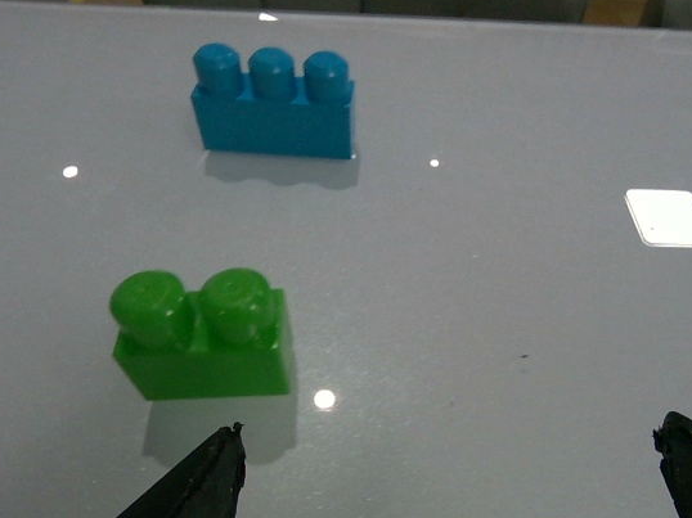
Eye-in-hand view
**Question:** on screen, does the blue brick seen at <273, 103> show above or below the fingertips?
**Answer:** Above.

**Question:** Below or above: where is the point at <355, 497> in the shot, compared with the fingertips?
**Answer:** Below.

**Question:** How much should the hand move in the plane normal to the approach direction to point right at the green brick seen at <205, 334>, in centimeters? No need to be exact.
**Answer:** 8 cm left and 4 cm down.

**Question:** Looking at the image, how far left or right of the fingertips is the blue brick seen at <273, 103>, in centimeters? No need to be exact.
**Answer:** 8 cm left.

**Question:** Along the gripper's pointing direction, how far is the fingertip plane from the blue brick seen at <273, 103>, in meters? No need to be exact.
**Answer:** 0.25 m.

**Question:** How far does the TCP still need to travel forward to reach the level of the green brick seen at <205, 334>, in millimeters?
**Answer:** 90 mm.

